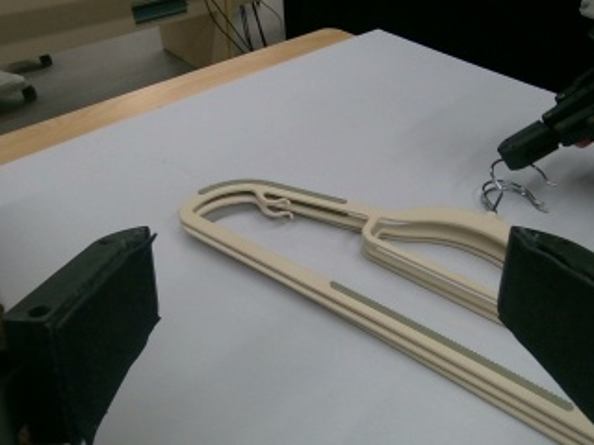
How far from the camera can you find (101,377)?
2.83 inches

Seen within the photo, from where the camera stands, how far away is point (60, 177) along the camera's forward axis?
0.37 metres

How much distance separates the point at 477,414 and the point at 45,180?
38.8cm

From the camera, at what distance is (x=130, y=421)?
8.55 inches

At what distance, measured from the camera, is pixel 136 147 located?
0.40 meters

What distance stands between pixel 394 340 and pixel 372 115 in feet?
0.93

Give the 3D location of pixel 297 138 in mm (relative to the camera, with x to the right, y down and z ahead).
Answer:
(1, -88, 423)

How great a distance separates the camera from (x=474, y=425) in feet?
0.73

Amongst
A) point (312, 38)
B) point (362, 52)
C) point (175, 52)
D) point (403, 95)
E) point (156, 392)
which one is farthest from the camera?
point (175, 52)

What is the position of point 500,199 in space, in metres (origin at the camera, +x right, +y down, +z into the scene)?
(0.181, -0.021, 0.363)

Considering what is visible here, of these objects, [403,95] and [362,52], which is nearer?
[403,95]

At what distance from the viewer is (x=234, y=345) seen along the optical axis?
252 mm

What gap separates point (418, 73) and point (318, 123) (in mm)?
194

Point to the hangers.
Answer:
(357, 312)

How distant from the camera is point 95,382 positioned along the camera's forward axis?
70 mm

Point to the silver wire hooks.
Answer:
[509,186]

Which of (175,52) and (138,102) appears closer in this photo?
(138,102)

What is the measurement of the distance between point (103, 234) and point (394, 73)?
0.42 metres

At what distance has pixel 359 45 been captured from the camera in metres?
0.61
